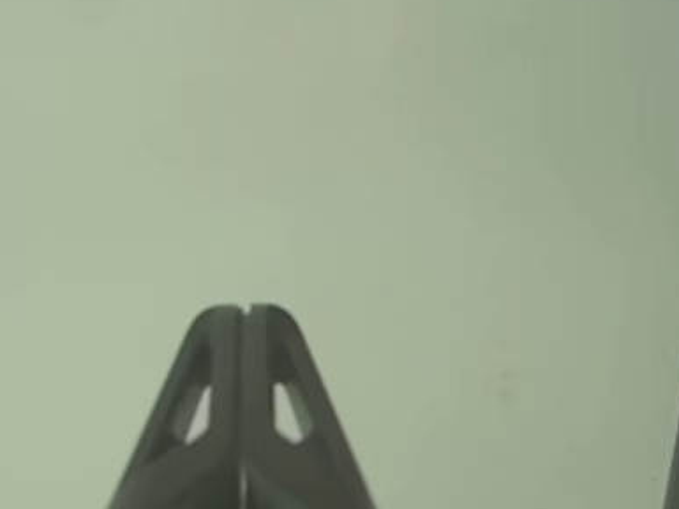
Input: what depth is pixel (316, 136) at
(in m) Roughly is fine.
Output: Approximately 0.59 meters.
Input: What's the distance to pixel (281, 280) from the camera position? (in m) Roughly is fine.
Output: I'd say 0.63 meters.
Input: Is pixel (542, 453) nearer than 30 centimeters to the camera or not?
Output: No.
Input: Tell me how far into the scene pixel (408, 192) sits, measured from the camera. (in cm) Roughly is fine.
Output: 62 centimeters from the camera.
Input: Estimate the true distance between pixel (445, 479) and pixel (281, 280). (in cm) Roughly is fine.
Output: Around 24 centimeters.
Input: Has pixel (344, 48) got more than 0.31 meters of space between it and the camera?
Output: Yes.
